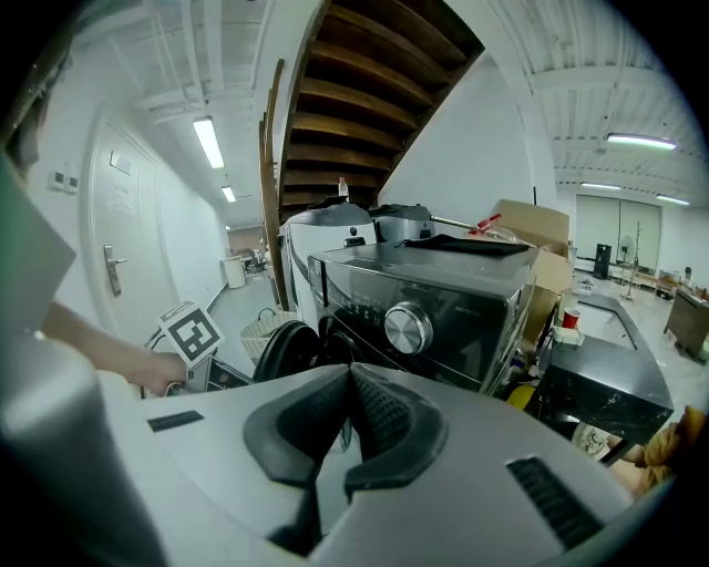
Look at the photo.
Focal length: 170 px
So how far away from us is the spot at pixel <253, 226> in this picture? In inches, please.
147.6

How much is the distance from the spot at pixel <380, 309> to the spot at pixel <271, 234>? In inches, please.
68.5

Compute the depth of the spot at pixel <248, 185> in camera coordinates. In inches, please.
132.9

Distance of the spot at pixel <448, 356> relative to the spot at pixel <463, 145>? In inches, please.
67.9

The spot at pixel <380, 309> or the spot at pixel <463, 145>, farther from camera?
spot at pixel <463, 145>

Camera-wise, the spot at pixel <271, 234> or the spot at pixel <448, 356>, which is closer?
spot at pixel <448, 356>

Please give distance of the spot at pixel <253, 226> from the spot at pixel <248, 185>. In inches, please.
40.4

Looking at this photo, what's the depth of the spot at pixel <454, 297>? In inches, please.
6.0

